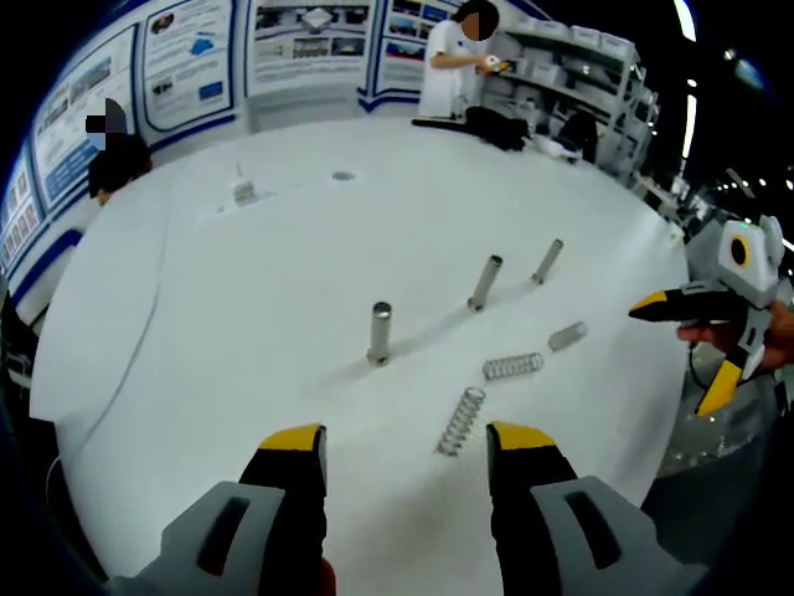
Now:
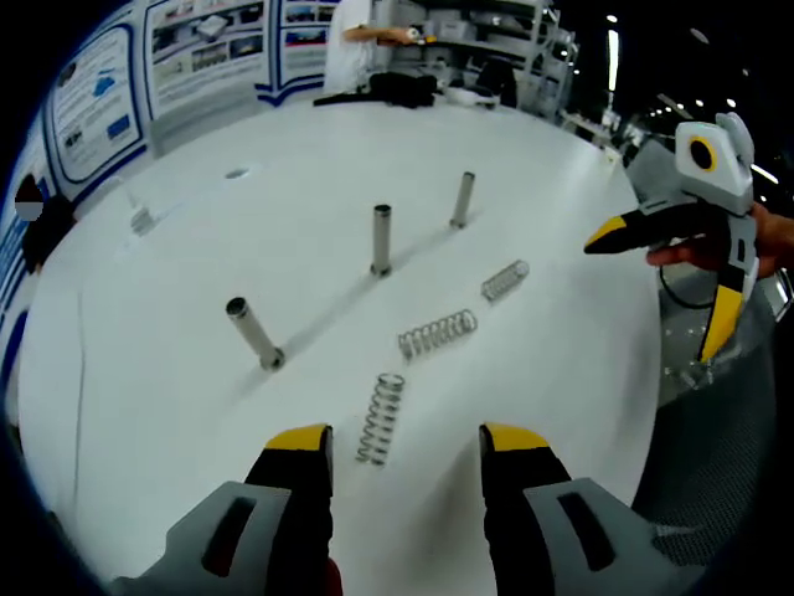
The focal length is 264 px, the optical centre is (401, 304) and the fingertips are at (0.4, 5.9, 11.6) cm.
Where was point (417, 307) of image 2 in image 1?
[501, 343]
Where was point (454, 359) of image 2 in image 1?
[521, 389]
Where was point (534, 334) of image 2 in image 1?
[580, 384]
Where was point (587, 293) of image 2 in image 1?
[626, 359]
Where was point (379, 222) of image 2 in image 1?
[489, 270]
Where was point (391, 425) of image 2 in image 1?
[468, 427]
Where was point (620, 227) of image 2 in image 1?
[662, 301]
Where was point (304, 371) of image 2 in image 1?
[405, 373]
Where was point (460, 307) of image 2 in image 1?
[533, 350]
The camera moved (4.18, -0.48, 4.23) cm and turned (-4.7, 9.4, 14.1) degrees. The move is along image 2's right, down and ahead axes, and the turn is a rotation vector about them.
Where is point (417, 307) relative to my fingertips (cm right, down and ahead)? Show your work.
In image 1: (501, 343)
Lens distortion: too large to triangulate
Depth ≈ 18.6 cm
Right of the camera = (x − centre x) × depth ÷ focal length = (417 − 401) × 18.6 ÷ 264 = 1.1 cm
Down from the camera = (y − centre y) × depth ÷ focal length = (307 − 304) × 18.6 ÷ 264 = 0.2 cm
Offset = (right, down, depth) − fingertips = (1.1, 0.2, 18.6) − (0.4, 5.9, 11.6) = (0.7, -5.7, 7.0) cm
Would the fingertips close on that exact spot? no
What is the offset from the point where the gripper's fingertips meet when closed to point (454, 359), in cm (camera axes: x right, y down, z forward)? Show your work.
In image 1: (521, 389)
Lens distortion: too large to triangulate
Depth ≈ 16.3 cm
Right of the camera ≈ 3.4 cm
Down from the camera ≈ 3.5 cm
Offset = (right, down, depth) − fingertips = (3.4, 3.5, 16.3) − (0.4, 5.9, 11.6) = (3.0, -2.4, 4.7) cm
Would the fingertips close on that exact spot? no
